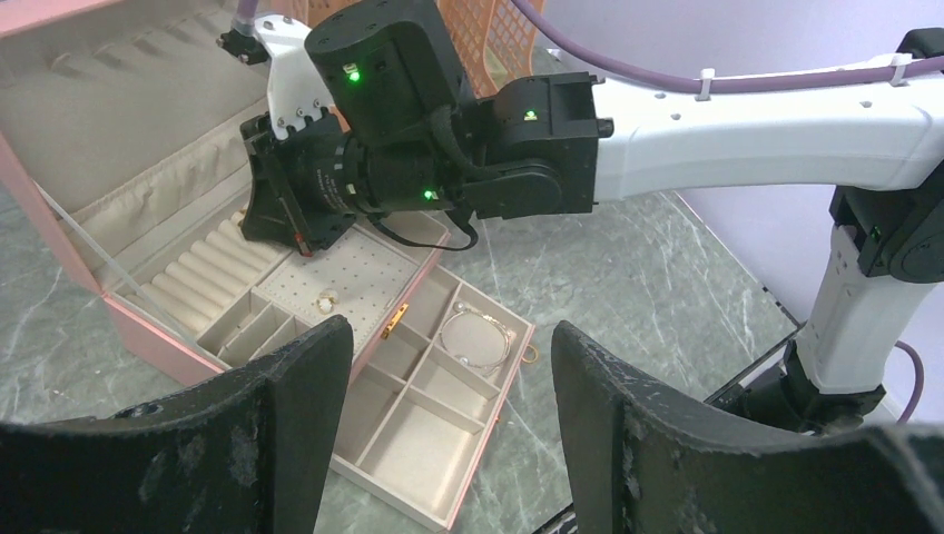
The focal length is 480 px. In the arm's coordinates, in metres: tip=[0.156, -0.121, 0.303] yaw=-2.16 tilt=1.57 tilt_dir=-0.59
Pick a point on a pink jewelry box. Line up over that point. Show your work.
Pink jewelry box: at (129, 99)
Where the gripper would land: (323, 520)
Gap right in the image ≈ -0.187 m
Gap up in the image ≈ 0.196 m
Image right, in the arm's axes = (cos(yaw), sin(yaw)) = (cos(-2.16), sin(-2.16)) = (-0.556, -0.831)
Image up, in the arm's axes = (-sin(yaw), cos(yaw)) = (0.831, -0.556)
Move = gap right × image right + gap up × image up = -0.187 × (-0.556, -0.831) + 0.196 × (0.831, -0.556) = (0.267, 0.046) m
Goal = tip + move = (0.156, -0.121) + (0.267, 0.046) = (0.423, -0.075) m
Distance to move = √(0.267² + 0.046²) = 0.271 m
Lined up before the move (within 0.02 m)? 0.271 ≥ 0.02, so no
